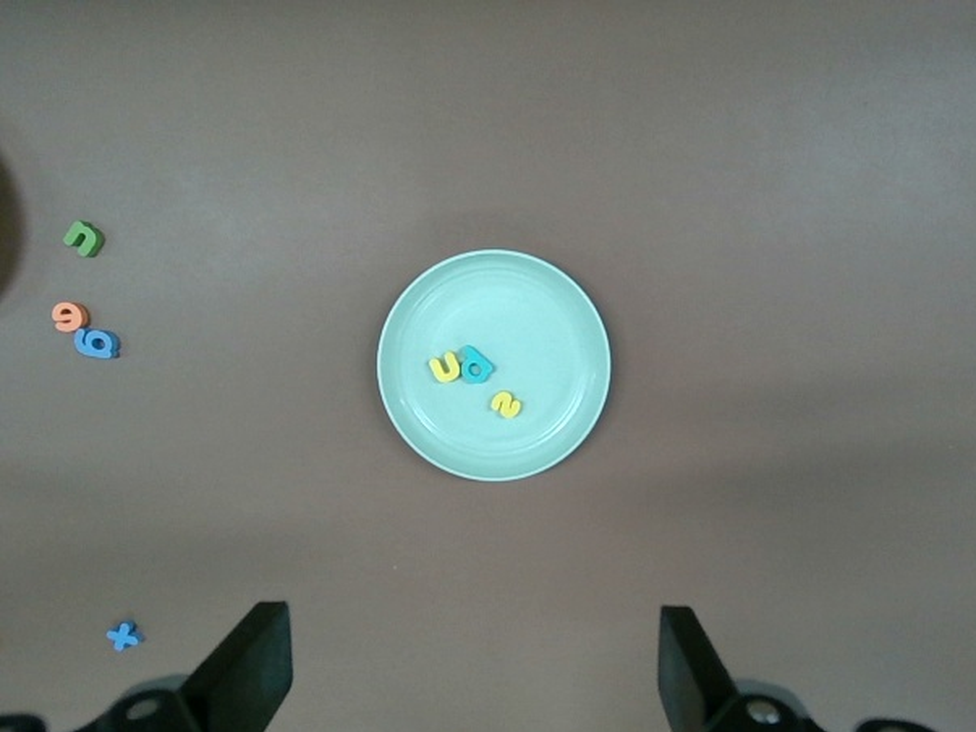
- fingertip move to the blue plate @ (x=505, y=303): 0 cm right; 9 cm up; 39 cm forward
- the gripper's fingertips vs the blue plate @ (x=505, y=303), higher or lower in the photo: lower
